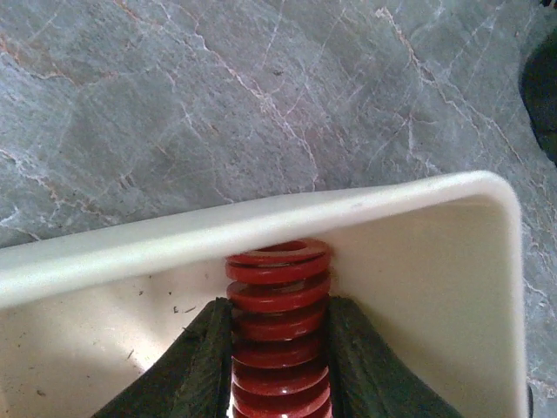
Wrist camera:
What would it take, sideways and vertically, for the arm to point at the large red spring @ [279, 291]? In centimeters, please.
left: 0.2 / up: 1.7
